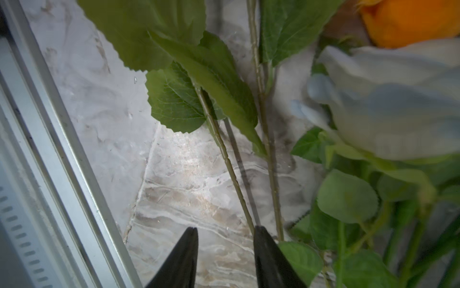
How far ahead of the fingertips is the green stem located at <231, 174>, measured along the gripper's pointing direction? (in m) 0.056
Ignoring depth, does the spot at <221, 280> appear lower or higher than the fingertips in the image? lower
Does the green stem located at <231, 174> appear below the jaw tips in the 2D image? no
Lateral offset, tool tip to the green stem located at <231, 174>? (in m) right 0.004
